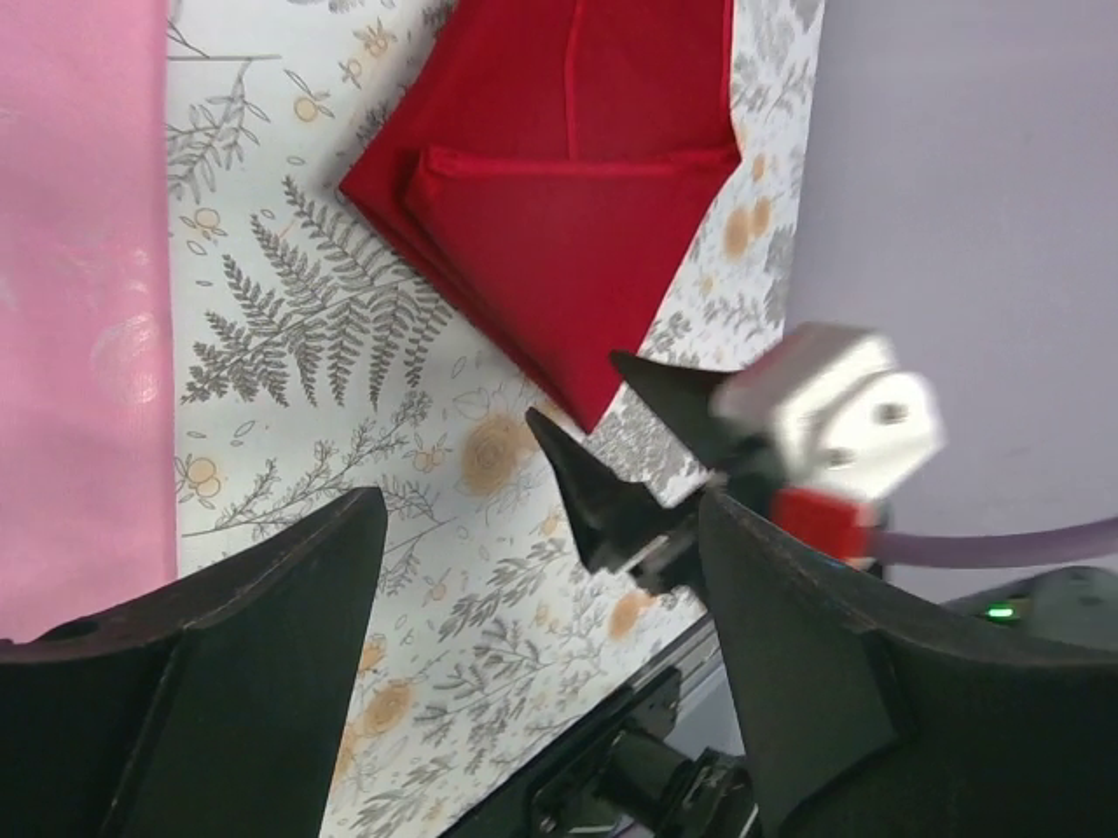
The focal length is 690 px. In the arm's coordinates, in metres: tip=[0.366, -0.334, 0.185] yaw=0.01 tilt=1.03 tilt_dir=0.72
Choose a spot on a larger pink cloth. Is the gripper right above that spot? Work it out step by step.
Larger pink cloth: pixel (88, 400)
Spot straight below the gripper: (196, 395)
Error right in the picture ≈ -0.037 m
Error up in the picture ≈ 0.006 m
Picture right, in the arm's axes = (cos(yaw), sin(yaw)) = (cos(0.01), sin(0.01)) = (1.000, 0.010)
Picture up, in the arm's axes = (-sin(yaw), cos(yaw)) = (-0.010, 1.000)
Move = error right · picture right + error up · picture up = -0.037 · (1.000, 0.010) + 0.006 · (-0.010, 1.000) = (-0.037, 0.006) m
Target = tip + move = (0.366, -0.334) + (-0.037, 0.006) = (0.329, -0.328) m
Distance to move = √((-0.037)² + 0.006²) = 0.037 m
Lined up (within 0.02 m)? 0.037 ≥ 0.02, so no
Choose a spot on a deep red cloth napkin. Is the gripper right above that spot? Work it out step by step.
Deep red cloth napkin: pixel (545, 173)
Spot straight below the gripper: (196, 395)
Error right in the picture ≈ 0.179 m
Error up in the picture ≈ 0.084 m
Picture right, in the arm's axes = (cos(yaw), sin(yaw)) = (cos(0.01), sin(0.01)) = (1.000, 0.010)
Picture up, in the arm's axes = (-sin(yaw), cos(yaw)) = (-0.010, 1.000)
Move = error right · picture right + error up · picture up = 0.179 · (1.000, 0.010) + 0.084 · (-0.010, 1.000) = (0.178, 0.086) m
Target = tip + move = (0.366, -0.334) + (0.178, 0.086) = (0.544, -0.248) m
Distance to move = √(0.178² + 0.086²) = 0.198 m
Lined up (within 0.02 m)? 0.198 ≥ 0.02, so no
